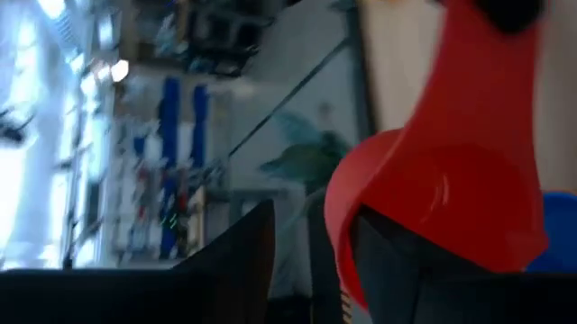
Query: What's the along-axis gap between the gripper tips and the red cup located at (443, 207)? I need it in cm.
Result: 2.8 cm.
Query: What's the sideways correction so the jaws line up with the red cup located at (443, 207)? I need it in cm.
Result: Right: 6.3 cm.
